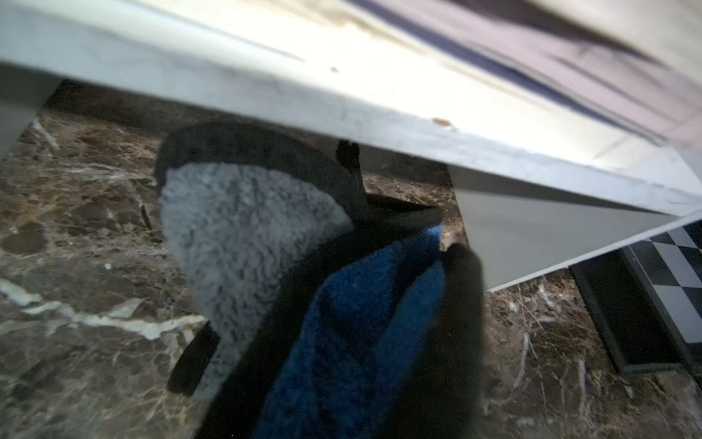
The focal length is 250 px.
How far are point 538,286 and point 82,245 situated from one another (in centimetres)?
32.3

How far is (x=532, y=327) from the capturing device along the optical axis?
19.4 centimetres

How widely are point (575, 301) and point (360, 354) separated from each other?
260 millimetres

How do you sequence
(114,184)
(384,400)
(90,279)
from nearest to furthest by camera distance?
(384,400), (90,279), (114,184)

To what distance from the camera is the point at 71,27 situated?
3.9cm

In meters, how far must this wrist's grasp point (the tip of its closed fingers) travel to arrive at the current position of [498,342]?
0.14

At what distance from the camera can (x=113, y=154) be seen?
0.16m

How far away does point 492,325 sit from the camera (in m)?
0.18

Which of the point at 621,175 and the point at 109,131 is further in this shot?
the point at 109,131

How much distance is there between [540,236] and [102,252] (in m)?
0.26

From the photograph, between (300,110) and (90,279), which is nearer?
(300,110)

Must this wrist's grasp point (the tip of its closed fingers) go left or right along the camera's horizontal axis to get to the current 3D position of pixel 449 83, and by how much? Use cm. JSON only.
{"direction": "right", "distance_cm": 1.7}

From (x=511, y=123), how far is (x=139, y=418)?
175 millimetres

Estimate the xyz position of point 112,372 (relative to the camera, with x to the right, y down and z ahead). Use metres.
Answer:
(-0.108, 0.063, 0.113)

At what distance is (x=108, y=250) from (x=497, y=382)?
9.80 inches

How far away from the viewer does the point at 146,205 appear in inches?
5.89

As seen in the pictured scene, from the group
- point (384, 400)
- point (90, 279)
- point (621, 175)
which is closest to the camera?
point (384, 400)

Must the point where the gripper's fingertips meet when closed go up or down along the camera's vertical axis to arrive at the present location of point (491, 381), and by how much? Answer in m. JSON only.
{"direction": "down", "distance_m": 0.047}

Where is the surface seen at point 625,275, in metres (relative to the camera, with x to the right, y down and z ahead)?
(0.228, 0.038, 0.201)

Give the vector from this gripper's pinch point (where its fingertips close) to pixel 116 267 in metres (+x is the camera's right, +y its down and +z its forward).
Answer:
(-0.128, -0.030, 0.036)

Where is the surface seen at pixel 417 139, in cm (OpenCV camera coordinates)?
(1.7, -1.9, 6.0)

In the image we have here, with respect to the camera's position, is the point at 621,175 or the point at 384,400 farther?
the point at 621,175

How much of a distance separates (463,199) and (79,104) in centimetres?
29.9

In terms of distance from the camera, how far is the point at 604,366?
0.20m

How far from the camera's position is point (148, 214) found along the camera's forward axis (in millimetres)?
148

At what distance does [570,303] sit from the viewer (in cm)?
21.8

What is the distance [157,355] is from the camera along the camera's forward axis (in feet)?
0.39
